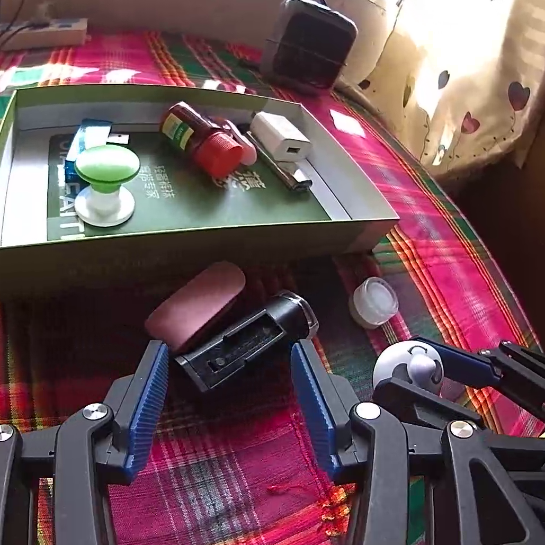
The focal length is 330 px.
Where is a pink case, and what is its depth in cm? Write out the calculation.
Pixel: (204, 300)
Edge pixels: (182, 287), (212, 321)
Span in the image = √((212 − 182)² + (321 − 287)²) = 45 px
Real span ≈ 1.9 cm
Distance from the camera = focal length × real span / span in the image = 330 × 1.9 / 45 = 13.9 cm
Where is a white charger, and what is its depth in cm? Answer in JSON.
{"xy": [286, 144], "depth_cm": 22.6}
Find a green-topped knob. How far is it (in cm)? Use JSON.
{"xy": [110, 166], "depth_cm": 14.7}
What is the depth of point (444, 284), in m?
0.240
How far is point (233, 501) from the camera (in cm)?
10.4
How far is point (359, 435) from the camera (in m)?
0.070
